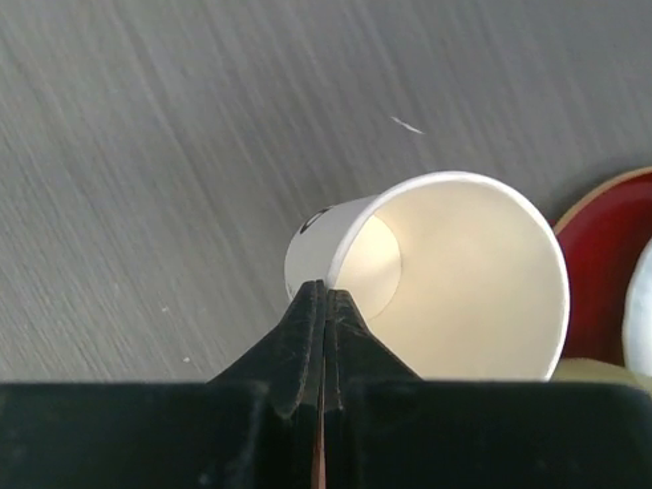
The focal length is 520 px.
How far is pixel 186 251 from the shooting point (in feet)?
1.07

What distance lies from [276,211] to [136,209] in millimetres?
87

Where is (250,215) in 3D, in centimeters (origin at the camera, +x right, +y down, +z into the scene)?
(-4.9, -1.8, 33.7)

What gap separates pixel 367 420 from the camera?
0.124 feet

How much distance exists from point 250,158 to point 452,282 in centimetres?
17.6

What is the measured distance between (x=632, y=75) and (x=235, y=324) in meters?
0.36

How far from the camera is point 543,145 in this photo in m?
0.39

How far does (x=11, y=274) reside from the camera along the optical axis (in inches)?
11.96

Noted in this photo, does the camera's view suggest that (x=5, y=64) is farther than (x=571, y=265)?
No

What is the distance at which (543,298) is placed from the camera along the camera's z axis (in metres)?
0.17

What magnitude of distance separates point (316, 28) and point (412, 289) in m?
0.20

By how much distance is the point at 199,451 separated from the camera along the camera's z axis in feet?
0.10

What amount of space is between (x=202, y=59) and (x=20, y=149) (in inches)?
4.72

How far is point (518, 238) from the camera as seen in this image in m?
0.17

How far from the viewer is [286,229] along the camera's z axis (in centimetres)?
34.3

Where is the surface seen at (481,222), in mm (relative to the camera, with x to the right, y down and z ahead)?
(56, -8, 185)

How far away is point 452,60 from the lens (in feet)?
1.21

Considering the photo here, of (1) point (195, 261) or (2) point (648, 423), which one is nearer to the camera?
(2) point (648, 423)

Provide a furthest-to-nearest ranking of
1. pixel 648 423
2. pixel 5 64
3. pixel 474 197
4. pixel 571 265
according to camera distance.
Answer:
1. pixel 571 265
2. pixel 5 64
3. pixel 474 197
4. pixel 648 423

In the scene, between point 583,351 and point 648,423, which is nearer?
point 648,423

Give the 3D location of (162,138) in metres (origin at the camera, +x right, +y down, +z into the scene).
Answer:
(-0.101, -0.065, 0.322)

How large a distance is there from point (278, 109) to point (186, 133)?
61 millimetres

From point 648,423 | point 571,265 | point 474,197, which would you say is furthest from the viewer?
point 571,265
